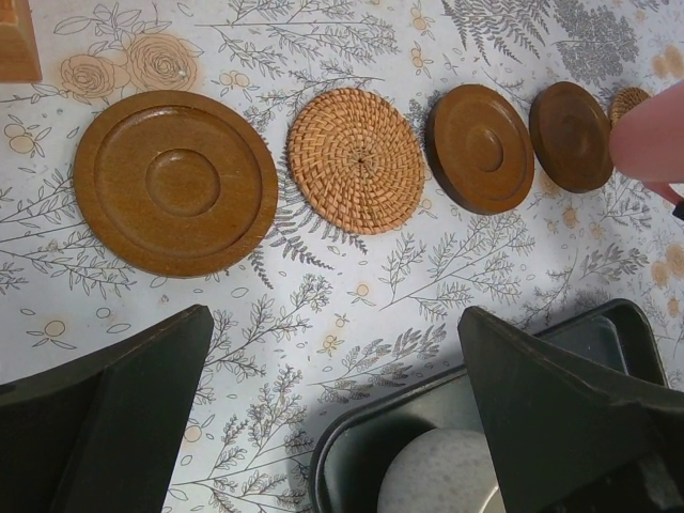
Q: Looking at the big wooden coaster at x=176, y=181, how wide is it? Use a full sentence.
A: The span of the big wooden coaster at x=176, y=181 from edge to edge is 107 millimeters.
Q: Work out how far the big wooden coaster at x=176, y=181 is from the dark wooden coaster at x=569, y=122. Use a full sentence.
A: A string stretched from the big wooden coaster at x=176, y=181 to the dark wooden coaster at x=569, y=122 would measure 362 millimeters.
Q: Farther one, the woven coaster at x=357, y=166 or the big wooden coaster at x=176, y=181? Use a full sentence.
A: Measured from the camera, the farther of the woven coaster at x=357, y=166 and the big wooden coaster at x=176, y=181 is the woven coaster.
